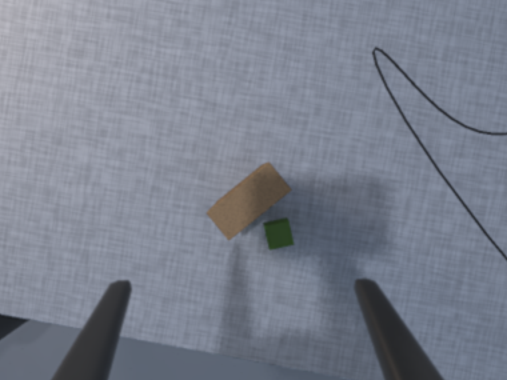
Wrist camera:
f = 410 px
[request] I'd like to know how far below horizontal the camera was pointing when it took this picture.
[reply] approx. 87°
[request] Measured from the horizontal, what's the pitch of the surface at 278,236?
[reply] approx. 0°
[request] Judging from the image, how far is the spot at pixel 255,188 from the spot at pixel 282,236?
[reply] approx. 14 centimeters
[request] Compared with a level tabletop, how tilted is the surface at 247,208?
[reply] approx. 0°
